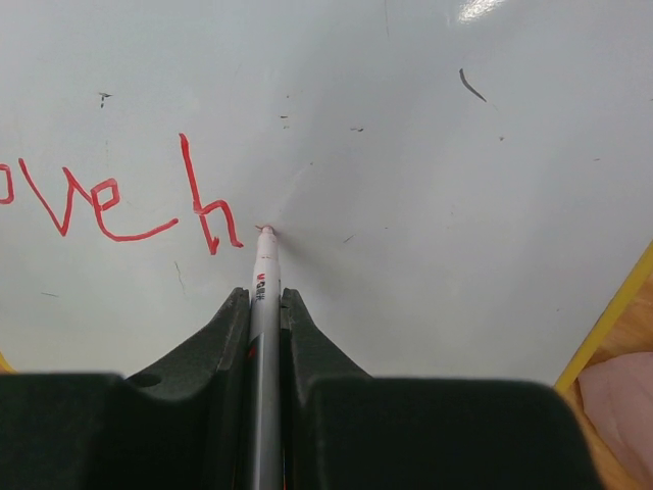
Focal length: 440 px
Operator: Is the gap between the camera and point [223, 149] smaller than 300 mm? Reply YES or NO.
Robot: YES
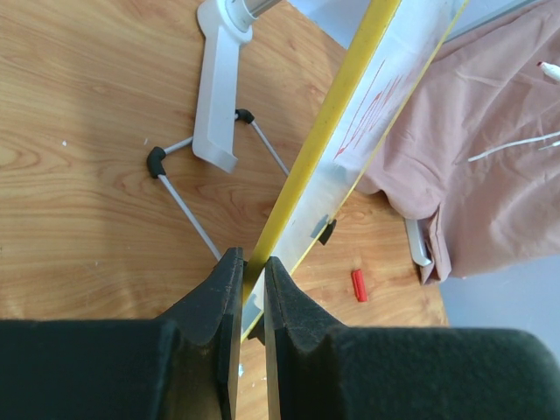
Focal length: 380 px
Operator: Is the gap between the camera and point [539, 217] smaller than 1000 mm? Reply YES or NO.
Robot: YES
